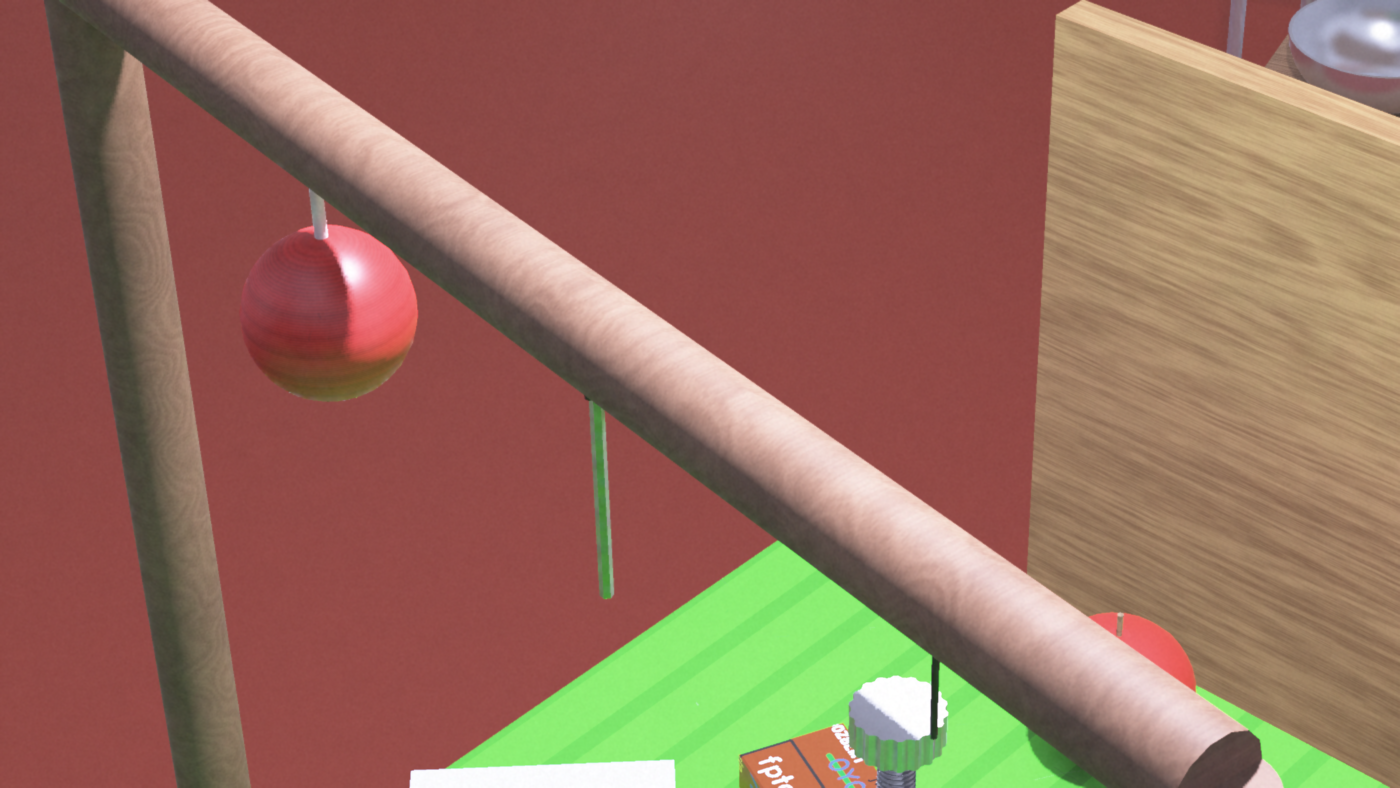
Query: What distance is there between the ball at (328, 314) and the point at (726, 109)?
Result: 2496 millimeters
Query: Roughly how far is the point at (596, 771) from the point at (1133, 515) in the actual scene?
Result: 379 millimeters
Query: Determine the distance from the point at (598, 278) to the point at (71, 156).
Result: 230 millimeters
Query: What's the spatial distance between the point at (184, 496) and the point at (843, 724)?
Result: 368 millimeters
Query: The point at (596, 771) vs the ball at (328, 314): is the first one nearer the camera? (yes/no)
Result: no
